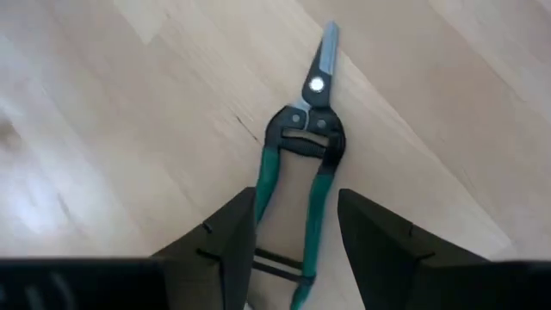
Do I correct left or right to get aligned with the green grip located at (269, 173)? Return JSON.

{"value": "left"}

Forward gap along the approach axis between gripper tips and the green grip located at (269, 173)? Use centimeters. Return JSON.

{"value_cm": 6}

